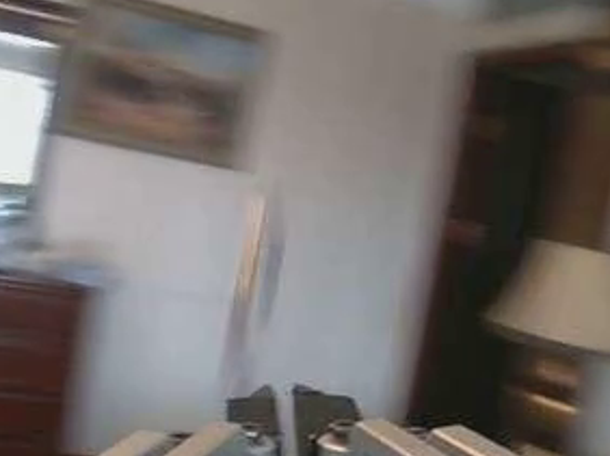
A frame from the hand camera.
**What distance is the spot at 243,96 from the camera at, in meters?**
Approx. 3.606 m.

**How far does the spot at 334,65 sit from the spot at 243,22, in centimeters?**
Approx. 45.6 cm.

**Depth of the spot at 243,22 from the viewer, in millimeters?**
Approx. 3593 mm.

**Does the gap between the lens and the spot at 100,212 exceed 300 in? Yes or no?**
No.

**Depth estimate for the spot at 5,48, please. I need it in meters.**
Approx. 3.200 m.

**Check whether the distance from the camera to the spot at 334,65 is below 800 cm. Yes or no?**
Yes.

